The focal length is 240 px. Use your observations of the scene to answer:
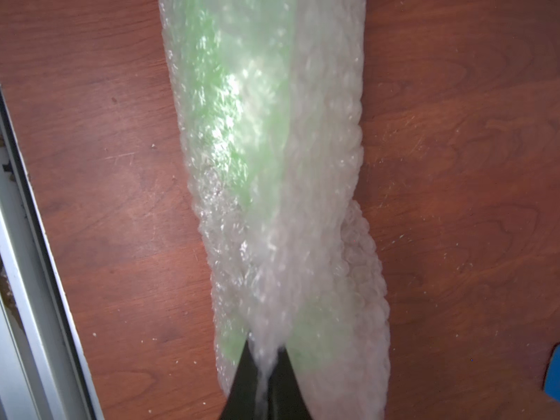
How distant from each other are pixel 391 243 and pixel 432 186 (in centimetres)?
5.5

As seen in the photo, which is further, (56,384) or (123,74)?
(56,384)

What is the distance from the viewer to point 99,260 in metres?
0.163

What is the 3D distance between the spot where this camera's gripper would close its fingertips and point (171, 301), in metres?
0.112

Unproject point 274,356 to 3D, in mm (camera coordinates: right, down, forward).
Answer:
(-2, 48, 83)

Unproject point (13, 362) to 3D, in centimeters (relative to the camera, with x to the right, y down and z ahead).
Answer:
(-19.8, 10.6, 16.4)

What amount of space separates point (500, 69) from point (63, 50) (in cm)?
31.9

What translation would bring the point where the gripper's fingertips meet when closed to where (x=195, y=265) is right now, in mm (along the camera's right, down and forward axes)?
(-59, -10, 79)

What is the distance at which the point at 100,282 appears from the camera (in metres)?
0.165

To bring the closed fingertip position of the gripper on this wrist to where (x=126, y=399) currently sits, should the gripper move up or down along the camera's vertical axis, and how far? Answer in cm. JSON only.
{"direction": "down", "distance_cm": 9.0}

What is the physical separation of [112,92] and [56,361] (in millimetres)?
195

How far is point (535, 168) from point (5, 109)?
411 millimetres

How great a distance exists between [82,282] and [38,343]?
0.059 meters

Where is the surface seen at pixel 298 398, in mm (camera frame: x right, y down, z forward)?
(5, 49, 67)

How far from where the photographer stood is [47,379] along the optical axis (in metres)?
0.173

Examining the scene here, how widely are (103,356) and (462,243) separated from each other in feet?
0.999

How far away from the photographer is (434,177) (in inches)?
7.86

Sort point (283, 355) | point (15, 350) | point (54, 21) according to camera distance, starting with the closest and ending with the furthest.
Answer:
point (283, 355) → point (54, 21) → point (15, 350)

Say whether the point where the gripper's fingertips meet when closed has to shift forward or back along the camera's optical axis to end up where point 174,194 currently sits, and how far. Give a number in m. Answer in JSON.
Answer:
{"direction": "forward", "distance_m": 0.069}

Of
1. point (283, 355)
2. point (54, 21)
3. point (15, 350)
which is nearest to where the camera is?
point (283, 355)

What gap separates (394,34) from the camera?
0.580 ft

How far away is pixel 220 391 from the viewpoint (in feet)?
0.632

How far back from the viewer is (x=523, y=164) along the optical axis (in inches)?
8.44

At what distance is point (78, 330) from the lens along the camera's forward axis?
16.7cm

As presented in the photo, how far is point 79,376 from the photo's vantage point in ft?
0.607
